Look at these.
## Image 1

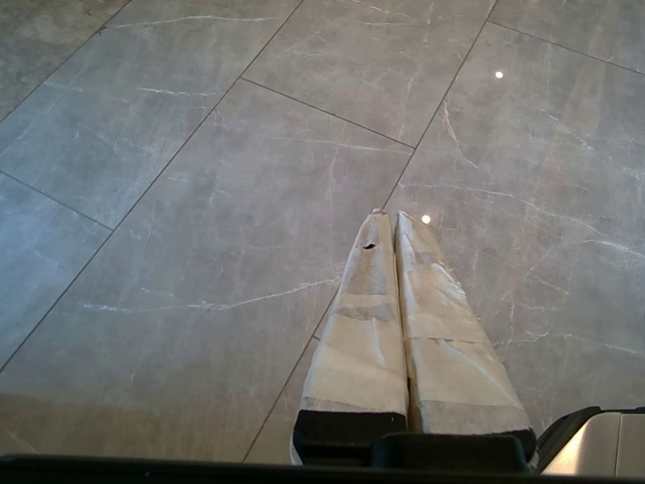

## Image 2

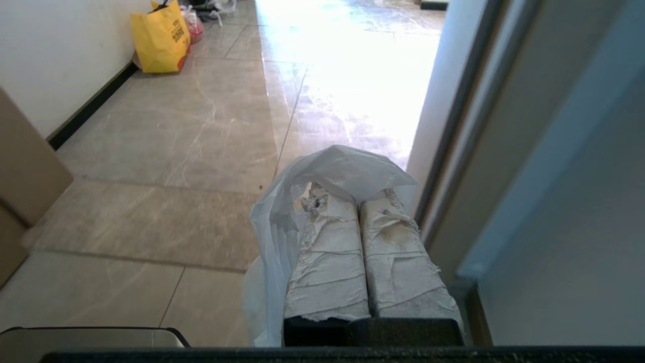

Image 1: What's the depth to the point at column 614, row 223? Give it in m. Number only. 0.761
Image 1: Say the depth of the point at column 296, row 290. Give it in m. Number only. 0.740
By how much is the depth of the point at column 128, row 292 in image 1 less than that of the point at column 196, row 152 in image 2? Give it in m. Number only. 0.358
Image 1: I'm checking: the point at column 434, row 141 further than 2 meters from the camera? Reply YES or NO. NO.
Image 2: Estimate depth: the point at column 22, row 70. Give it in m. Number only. 0.997
